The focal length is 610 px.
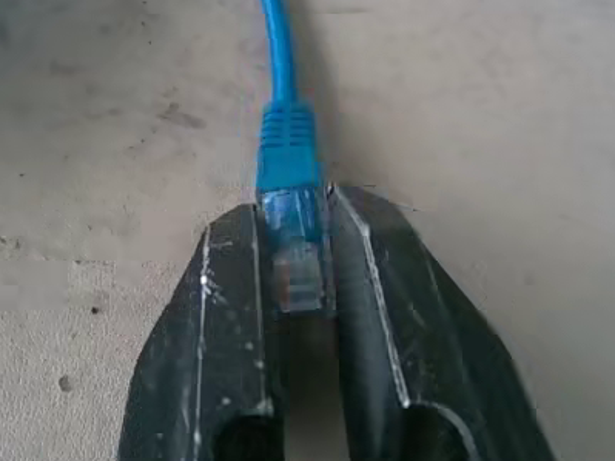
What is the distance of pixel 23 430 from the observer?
3.28 inches

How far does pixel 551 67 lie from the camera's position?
0.137 metres

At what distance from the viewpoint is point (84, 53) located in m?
0.119

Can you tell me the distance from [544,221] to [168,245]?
0.068 metres

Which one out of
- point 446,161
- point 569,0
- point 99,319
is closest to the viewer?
point 99,319

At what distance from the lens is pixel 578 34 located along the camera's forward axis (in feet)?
0.472

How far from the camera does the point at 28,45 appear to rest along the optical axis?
4.65 inches

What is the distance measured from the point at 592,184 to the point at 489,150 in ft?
0.066

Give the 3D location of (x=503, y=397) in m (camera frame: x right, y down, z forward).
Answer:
(0.020, 0.017, 0.066)

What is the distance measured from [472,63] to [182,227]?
7.4 cm

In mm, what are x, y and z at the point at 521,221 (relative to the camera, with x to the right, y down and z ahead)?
(38, -2, 114)

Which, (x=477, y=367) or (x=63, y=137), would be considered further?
(x=63, y=137)

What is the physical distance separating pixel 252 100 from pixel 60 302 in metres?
0.053

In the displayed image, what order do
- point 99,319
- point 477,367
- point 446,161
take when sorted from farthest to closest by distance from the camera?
point 446,161, point 99,319, point 477,367

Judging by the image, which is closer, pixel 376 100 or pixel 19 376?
pixel 19 376

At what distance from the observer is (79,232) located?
10.0cm

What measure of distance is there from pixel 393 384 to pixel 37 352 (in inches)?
2.16

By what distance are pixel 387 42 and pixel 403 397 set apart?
0.091 meters

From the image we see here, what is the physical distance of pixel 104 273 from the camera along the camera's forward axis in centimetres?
9.7

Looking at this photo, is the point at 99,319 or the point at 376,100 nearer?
the point at 99,319

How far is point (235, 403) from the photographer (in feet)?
0.201

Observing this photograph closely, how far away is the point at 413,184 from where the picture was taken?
11.4 centimetres

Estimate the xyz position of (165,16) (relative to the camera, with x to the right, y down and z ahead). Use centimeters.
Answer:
(-3.1, -4.7, 12.8)
